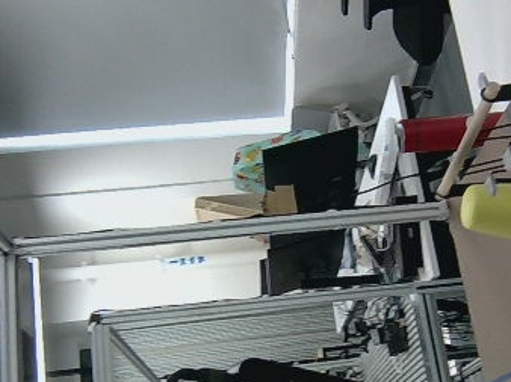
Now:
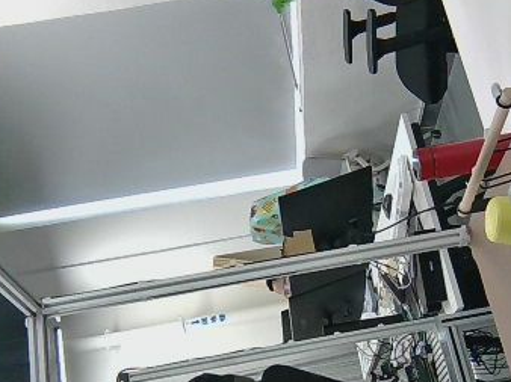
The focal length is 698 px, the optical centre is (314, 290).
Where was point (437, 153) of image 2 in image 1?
[422, 126]
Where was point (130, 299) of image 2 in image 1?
[105, 246]
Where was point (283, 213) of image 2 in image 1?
[266, 166]
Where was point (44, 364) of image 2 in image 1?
[15, 306]
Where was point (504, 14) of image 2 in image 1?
out of view
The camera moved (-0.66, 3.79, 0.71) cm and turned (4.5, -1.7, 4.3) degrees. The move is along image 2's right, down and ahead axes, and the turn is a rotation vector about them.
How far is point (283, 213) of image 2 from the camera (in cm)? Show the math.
Same point in image 1: (266, 166)
Lens distortion: small
Without the rotation = (266, 166) rotated by (-4.5, 1.7, -4.3) degrees = (280, 225)
Parallax in y = 225 − 213 = 12 px
Pixels from centre = 225 − 290 = -65 px
Depth = (focal length × move down − pixels from centre × move ahead) / parallax = (698 × 3.79 − (-65) × 0.71) / 12 = (2645.42 − (-46.15)) / 12 = 2691.57 / 12 = 224.3 cm
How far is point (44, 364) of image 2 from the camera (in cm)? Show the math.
Same point in image 1: (15, 306)
Lens distortion: small
Without the rotation = (15, 306) rotated by (-4.5, 1.7, -4.3) degrees = (42, 382)
Parallax in y = 382 − 364 = 18 px
Pixels from centre = 382 − 290 = 92 px
Depth = (focal length × move down − pixels from centre × move ahead) / parallax = (698 × 3.79 − 92 × 0.71) / 18 = (2645.42 − 65.32) / 18 = 2580.1 / 18 = 143.3 cm
